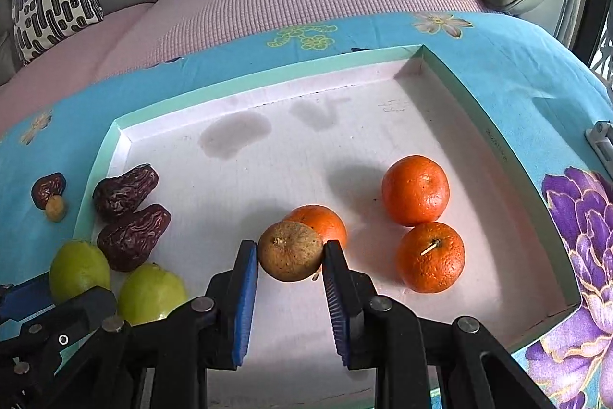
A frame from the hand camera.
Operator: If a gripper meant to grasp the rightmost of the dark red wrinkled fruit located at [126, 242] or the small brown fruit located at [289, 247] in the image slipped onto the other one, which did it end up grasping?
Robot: the dark red wrinkled fruit
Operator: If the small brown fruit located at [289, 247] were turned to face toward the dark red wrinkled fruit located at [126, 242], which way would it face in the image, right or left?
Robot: left
